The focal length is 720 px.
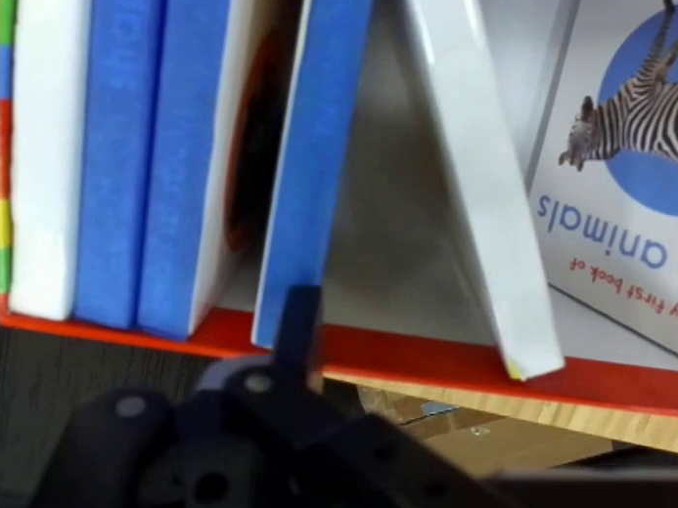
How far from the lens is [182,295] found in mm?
154

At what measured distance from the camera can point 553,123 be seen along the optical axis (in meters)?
0.223

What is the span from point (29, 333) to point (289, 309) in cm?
113.4

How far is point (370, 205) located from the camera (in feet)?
0.786

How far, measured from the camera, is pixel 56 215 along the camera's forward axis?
148mm

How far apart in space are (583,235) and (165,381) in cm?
106.8

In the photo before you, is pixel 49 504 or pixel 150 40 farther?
pixel 150 40

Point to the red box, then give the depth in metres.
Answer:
(623, 382), 0.177 metres

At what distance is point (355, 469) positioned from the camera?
0.089m

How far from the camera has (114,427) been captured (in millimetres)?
105

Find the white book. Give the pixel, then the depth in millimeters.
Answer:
(486, 163), 147 millimeters

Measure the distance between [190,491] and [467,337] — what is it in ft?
0.316

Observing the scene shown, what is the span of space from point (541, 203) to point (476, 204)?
87mm

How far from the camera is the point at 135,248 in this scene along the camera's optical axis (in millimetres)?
151

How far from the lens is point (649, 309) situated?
20.0 centimetres

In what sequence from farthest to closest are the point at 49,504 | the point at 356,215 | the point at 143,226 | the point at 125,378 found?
1. the point at 125,378
2. the point at 356,215
3. the point at 143,226
4. the point at 49,504

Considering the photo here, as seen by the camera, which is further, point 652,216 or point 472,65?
point 652,216

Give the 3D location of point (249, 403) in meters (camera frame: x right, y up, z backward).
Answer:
(-0.013, -0.023, -0.111)

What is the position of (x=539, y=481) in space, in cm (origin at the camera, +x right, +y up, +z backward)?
(2.7, -3.1, -9.6)
